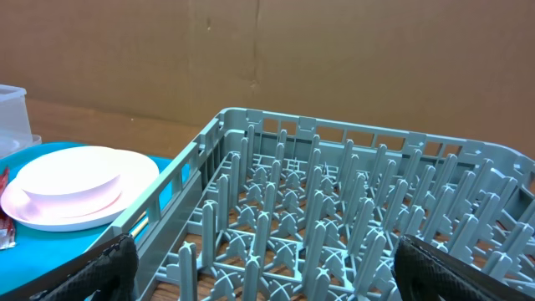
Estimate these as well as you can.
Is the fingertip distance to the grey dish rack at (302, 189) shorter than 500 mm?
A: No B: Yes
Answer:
B
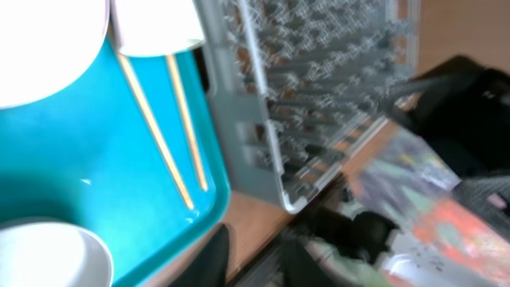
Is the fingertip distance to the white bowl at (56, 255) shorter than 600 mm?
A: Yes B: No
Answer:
A
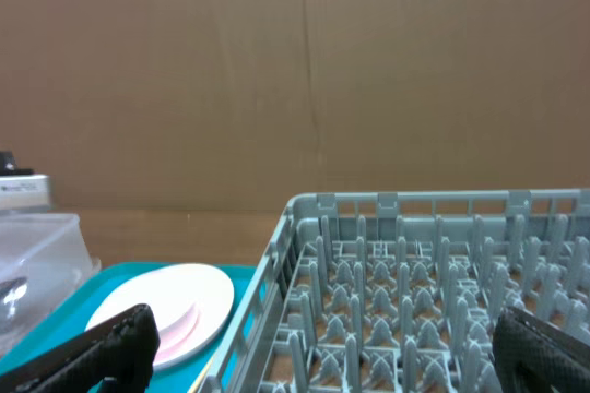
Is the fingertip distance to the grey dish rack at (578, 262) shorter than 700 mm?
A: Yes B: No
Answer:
A
